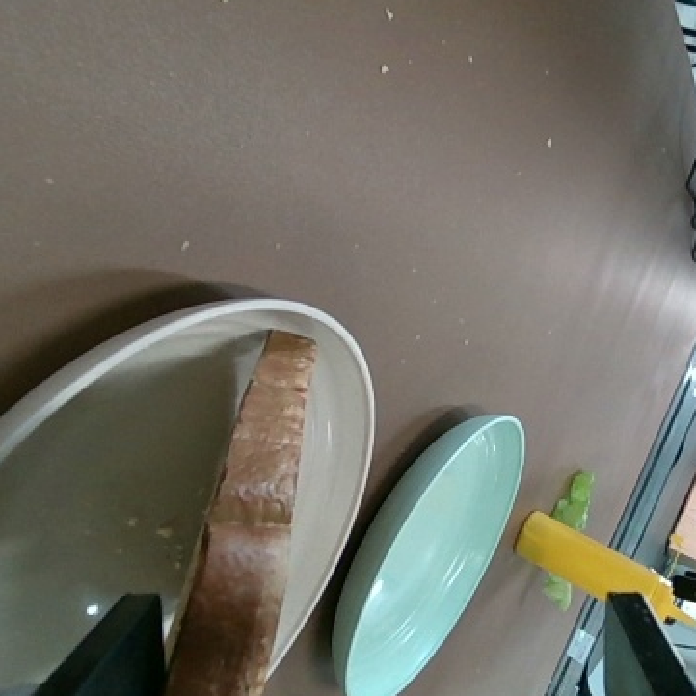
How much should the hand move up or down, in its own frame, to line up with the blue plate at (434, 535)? down: 107 millimetres
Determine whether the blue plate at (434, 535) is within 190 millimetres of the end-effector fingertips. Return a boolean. false
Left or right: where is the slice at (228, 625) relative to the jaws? left
